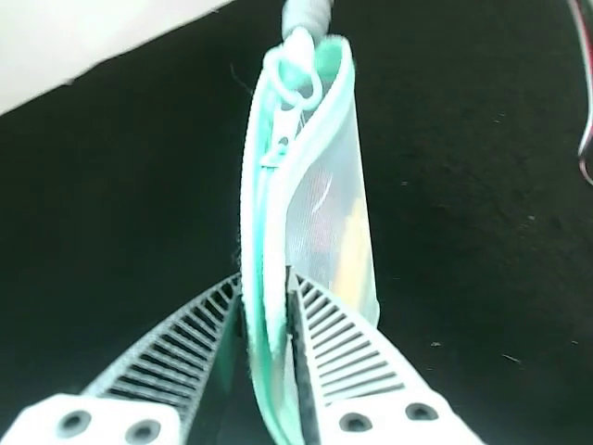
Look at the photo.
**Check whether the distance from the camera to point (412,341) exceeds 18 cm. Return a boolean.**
True

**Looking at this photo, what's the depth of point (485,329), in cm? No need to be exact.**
30

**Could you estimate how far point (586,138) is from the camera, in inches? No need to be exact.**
13

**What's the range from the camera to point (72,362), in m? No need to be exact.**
0.34

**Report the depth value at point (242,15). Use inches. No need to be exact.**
16

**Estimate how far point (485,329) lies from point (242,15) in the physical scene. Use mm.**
354

